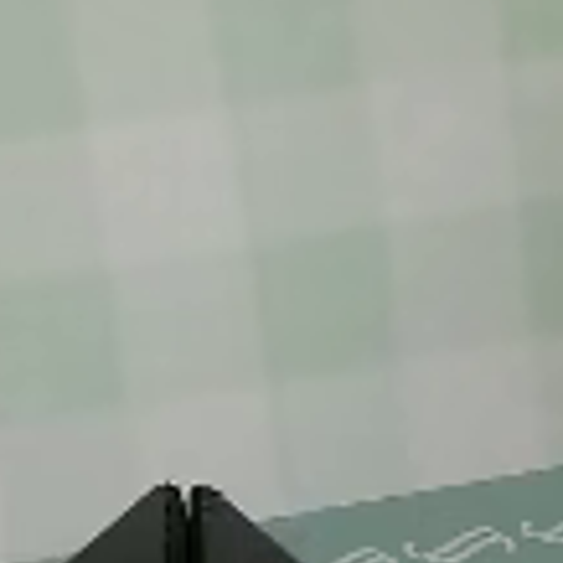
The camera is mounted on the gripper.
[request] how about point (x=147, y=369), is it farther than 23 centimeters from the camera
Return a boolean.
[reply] True
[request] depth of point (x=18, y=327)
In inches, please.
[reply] About 13.1 inches from the camera.
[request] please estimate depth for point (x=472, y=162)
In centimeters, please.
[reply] Looks like 34.9 centimeters.
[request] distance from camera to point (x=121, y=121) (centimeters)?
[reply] That's 33.3 centimeters.
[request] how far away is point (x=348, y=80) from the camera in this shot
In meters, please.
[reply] Maybe 0.341 meters.
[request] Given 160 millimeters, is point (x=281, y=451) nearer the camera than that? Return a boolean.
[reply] False
